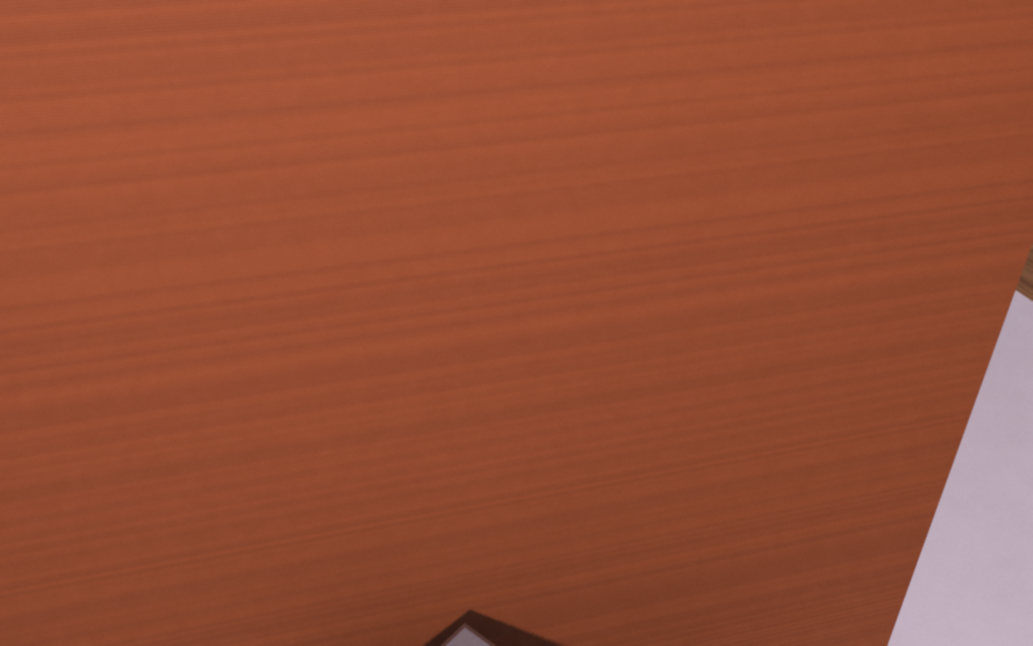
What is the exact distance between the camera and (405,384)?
0.427ft

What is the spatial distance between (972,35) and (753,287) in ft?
0.142

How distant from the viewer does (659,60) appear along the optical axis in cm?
11.3

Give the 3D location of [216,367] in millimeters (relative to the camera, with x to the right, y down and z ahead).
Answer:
(-39, 6, 121)

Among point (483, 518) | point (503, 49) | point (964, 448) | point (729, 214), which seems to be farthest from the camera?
point (964, 448)

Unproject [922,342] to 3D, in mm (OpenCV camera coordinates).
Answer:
(66, 3, 152)

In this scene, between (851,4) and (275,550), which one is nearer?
(851,4)

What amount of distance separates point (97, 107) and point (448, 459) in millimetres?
68

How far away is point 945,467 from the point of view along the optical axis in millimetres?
172

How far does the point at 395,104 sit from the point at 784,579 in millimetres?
121

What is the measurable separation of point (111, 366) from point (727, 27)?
0.086 m

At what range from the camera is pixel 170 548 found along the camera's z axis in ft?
0.446

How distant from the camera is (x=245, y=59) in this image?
101mm

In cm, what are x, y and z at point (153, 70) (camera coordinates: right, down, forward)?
(-3.8, -2.7, 9.9)

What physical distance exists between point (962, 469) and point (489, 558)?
0.516 feet

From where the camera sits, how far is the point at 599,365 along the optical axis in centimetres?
13.7

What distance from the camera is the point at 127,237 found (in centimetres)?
10.8

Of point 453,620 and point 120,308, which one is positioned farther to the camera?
point 453,620

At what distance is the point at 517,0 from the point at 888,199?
63 mm

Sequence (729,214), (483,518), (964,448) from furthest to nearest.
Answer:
(964,448), (483,518), (729,214)

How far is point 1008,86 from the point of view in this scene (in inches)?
5.03

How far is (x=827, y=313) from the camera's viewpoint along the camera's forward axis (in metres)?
0.143
